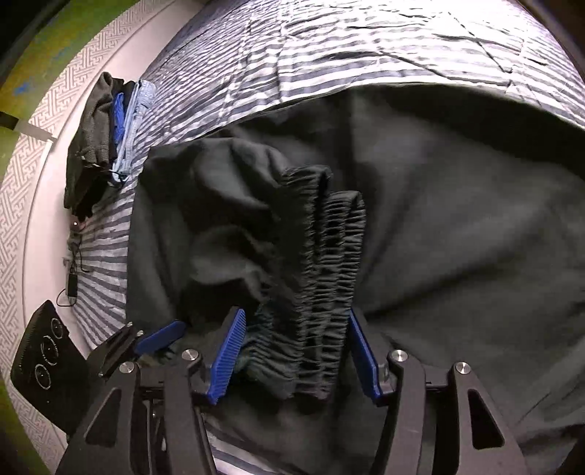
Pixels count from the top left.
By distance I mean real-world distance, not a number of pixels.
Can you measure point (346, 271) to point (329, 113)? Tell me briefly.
Looks like 10.4 cm.
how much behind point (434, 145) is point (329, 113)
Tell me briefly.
I'd say 2.8 cm.
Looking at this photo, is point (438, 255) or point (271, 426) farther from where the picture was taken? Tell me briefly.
Point (271, 426) is further.
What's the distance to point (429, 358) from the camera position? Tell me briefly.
8.9 cm or so.
